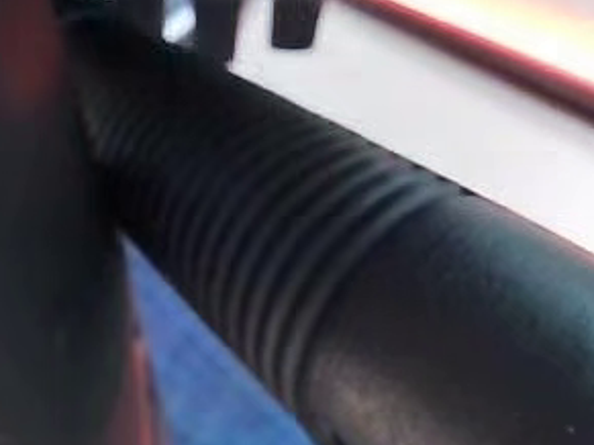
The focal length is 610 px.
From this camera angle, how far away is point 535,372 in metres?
0.07

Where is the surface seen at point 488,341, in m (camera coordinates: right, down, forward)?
(0.018, 0.011, 0.067)

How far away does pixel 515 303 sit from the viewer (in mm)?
68

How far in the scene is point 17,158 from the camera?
6.2 cm

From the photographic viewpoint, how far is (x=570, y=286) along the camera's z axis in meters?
0.07

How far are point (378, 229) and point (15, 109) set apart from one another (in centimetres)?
4.2

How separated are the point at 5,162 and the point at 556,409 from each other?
0.188 ft

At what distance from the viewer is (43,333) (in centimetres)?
7.2

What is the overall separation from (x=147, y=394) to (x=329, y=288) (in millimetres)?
47

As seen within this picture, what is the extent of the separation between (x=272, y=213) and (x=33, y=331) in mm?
32

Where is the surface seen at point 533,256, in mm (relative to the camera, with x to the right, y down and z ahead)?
(24, 3, 72)

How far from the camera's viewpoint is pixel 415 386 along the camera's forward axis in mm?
67

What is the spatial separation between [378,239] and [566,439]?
0.077ft

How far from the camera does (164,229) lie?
0.08 m

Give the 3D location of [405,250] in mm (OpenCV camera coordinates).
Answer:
(11, 3, 71)

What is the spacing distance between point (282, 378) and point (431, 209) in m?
0.03

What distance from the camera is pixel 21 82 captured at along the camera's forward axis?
0.06 metres

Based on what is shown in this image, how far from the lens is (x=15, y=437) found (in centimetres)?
7.6
